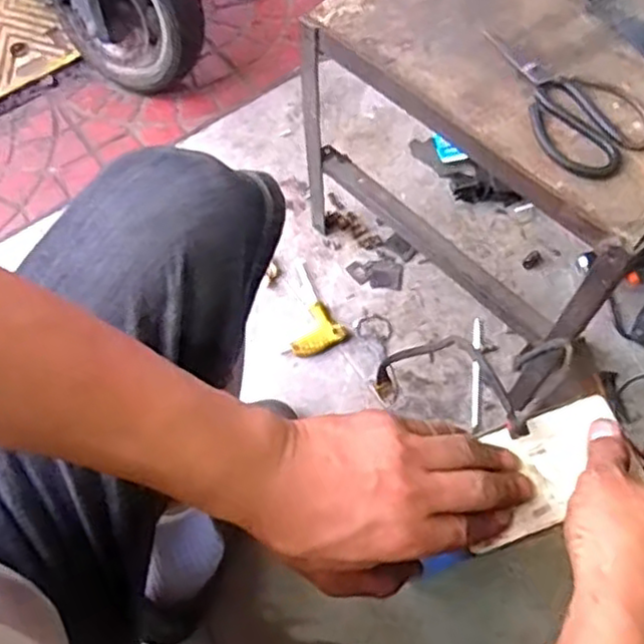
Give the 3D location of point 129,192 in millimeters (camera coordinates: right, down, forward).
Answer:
(-122, -83, 445)

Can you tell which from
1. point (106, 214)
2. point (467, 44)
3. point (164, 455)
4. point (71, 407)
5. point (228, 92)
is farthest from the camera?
point (228, 92)

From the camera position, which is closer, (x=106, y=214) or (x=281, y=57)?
(x=106, y=214)

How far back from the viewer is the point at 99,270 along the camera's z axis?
44.5 cm

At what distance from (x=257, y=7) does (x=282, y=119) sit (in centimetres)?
25.7

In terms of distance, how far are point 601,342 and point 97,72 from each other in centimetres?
83.8

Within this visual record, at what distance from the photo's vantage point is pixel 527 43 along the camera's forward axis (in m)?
0.605

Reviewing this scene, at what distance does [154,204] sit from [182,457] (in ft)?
0.536

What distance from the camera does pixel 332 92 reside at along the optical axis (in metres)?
1.057

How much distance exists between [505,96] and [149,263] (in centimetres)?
33.0

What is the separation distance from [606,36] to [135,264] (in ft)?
1.472

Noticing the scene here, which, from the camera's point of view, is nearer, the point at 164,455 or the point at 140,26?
the point at 164,455

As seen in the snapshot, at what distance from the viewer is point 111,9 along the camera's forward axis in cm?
94.9

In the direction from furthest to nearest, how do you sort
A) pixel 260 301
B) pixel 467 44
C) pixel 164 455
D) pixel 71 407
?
pixel 260 301, pixel 467 44, pixel 164 455, pixel 71 407

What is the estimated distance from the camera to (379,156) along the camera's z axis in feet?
3.277

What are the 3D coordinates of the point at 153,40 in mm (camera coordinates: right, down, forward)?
(-245, -410, 1020)

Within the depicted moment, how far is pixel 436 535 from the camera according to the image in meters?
0.405

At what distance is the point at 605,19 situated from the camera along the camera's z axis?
2.007 ft

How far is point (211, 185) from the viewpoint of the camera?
0.454 m

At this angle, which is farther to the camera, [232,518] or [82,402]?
[232,518]

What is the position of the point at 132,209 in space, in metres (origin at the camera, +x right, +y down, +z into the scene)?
(-0.119, -0.071, 0.442)

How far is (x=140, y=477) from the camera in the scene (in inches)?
14.45

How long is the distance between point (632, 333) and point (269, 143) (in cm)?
54.4
